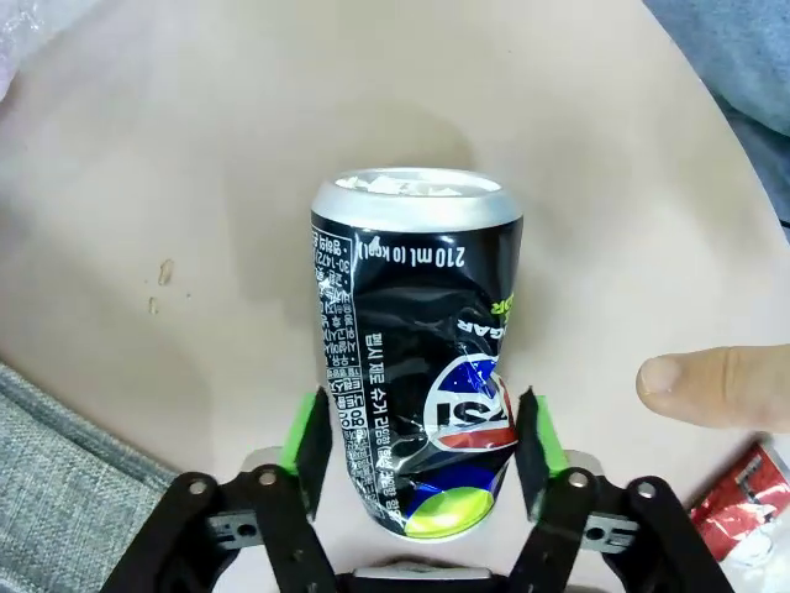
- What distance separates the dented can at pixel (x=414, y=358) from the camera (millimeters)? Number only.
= 108
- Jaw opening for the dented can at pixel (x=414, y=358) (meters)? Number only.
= 0.045
